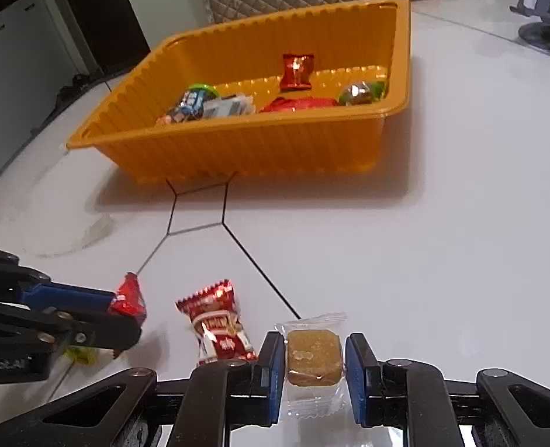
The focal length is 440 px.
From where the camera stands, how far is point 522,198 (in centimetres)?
25.0

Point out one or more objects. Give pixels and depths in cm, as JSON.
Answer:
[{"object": "red-and-white candy", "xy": [218, 322], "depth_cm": 23.4}, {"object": "orange tray", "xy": [256, 150], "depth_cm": 31.2}, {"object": "white counter", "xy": [519, 243], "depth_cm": 22.8}]

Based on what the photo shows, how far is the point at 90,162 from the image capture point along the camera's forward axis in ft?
1.474

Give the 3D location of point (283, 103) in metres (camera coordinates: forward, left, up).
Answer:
(0.343, -0.006, 0.096)

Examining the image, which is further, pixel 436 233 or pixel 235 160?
pixel 235 160

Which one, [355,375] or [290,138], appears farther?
[290,138]

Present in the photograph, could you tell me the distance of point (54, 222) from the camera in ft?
1.271

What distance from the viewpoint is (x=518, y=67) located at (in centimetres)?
35.9

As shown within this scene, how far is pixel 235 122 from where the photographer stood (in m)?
0.274

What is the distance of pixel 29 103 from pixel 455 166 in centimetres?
278.1

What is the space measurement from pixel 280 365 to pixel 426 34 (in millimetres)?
461

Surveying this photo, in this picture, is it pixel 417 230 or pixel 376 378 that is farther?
pixel 417 230

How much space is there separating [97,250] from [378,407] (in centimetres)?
29.9

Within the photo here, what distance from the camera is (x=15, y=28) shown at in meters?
2.220

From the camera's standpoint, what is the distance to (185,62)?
469mm

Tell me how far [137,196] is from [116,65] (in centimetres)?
312.0

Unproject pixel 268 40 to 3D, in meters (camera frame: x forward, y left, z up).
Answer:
(0.430, 0.010, 0.192)

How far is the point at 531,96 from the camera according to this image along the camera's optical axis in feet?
1.059
